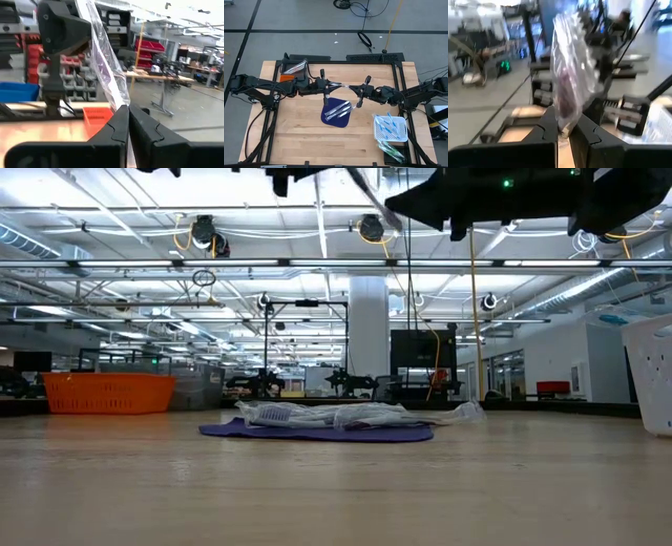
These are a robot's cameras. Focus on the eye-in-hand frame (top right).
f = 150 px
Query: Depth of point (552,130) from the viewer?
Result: 0.070 metres
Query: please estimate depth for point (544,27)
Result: 0.888 metres
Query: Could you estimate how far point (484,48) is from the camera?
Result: 4.531 metres
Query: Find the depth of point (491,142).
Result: 0.552 metres
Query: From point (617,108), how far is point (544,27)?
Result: 0.781 metres
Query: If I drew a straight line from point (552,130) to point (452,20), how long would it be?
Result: 6.123 metres
